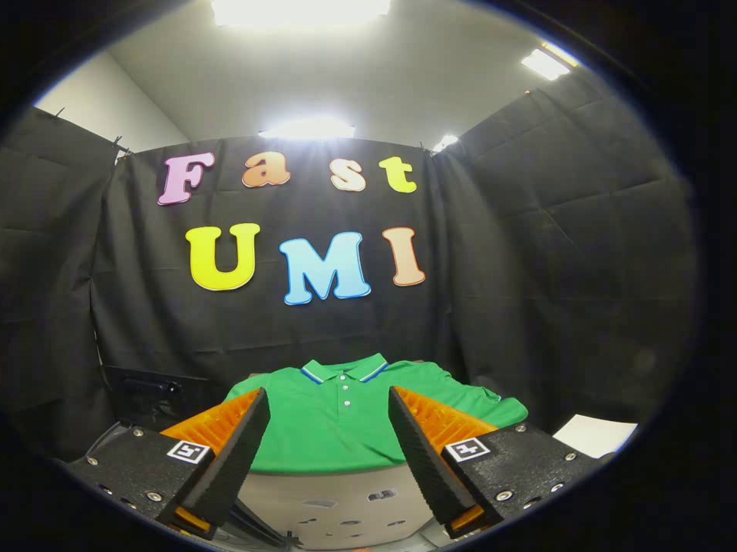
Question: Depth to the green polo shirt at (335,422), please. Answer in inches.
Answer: 10.4 inches

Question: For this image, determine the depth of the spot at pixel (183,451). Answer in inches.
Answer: 1.9 inches

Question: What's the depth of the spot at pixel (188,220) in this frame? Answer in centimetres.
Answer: 85.5 centimetres

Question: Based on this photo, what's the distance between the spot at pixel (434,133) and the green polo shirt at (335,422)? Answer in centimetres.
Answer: 331.2 centimetres

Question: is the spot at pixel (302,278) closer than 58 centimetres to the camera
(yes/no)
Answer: no

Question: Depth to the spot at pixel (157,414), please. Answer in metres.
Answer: 0.317 metres

